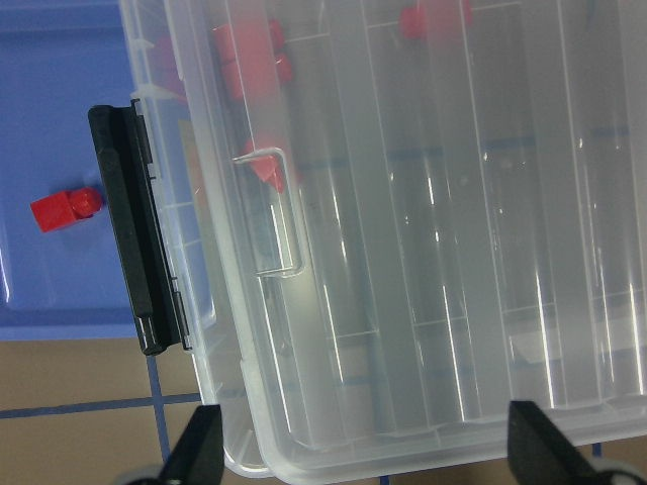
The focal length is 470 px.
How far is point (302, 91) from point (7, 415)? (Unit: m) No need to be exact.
0.48 meters.
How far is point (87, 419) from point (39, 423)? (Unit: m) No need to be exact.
0.05 meters.
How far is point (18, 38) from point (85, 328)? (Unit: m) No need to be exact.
0.30 meters.
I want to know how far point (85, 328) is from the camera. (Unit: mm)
479 millimeters.
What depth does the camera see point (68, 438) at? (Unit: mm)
518 millimeters.
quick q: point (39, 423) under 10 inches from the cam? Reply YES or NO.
NO.
